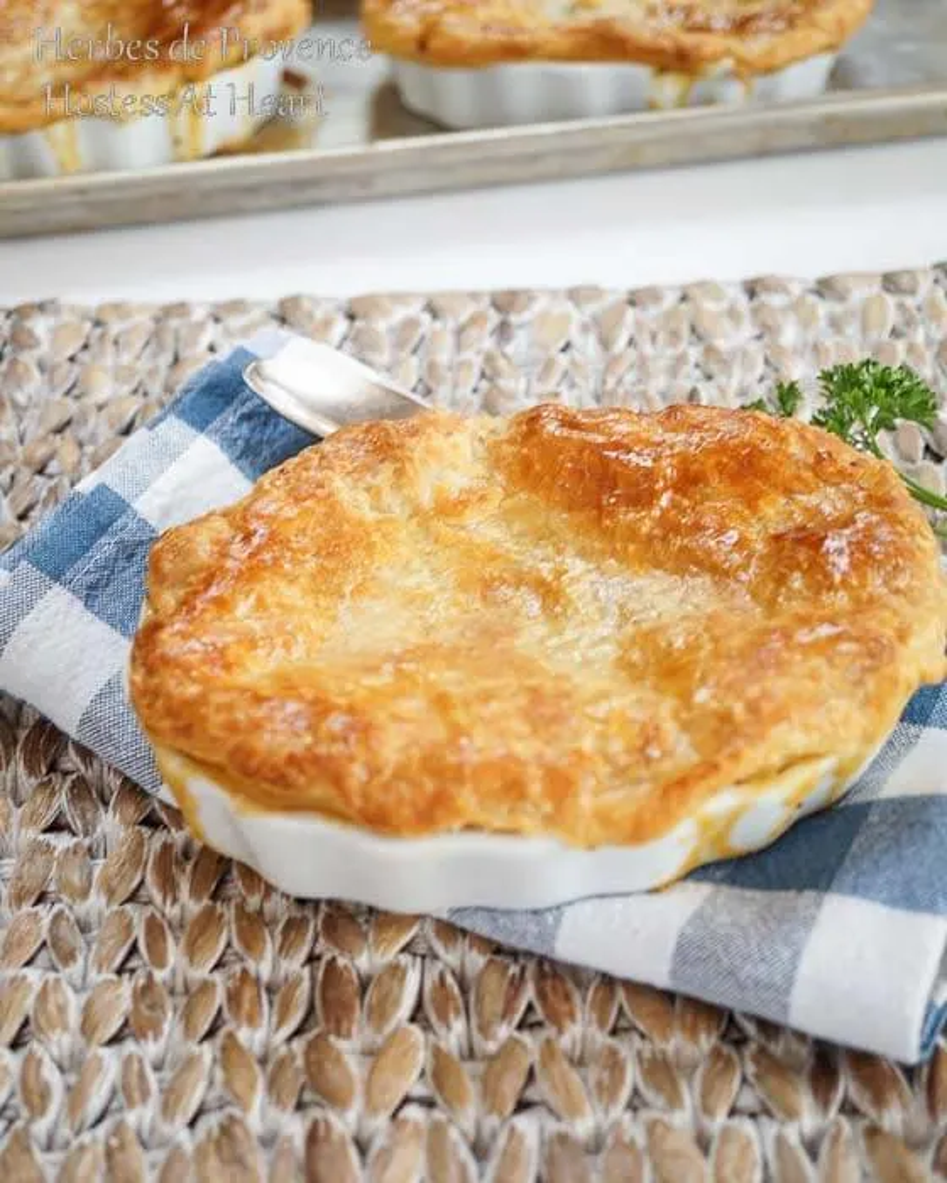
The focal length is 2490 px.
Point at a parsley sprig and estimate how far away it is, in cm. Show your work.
Position in the image: (868, 409)
Opposite edges: (780, 382), (946, 497)
Span in pixels = sqrt((946 - 780)^2 + (497 - 382)^2) = 202 px
Actual span: about 4.7 cm
Depth = focal length * actual span / span in pixels = 2490 * 4.7 / 202 = 57.9 cm
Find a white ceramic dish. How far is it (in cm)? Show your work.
Position in the image: (484, 857)
Opposite edges: (200, 837), (849, 786)
Span in pixels = sqrt((849 - 200)^2 + (837 - 786)^2) = 651 px
Actual span: about 12.9 cm
Depth = focal length * actual span / span in pixels = 2490 * 12.9 / 651 = 49.3 cm
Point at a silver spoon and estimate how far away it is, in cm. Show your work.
Position in the image: (327, 389)
Opposite edges: (244, 370), (428, 409)
Span in pixels = sqrt((428 - 244)^2 + (409 - 370)^2) = 188 px
Actual span: about 4.7 cm
Depth = focal length * actual span / span in pixels = 2490 * 4.7 / 188 = 62.2 cm
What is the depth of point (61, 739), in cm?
56.0
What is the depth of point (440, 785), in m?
0.481
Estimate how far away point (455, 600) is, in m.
0.524
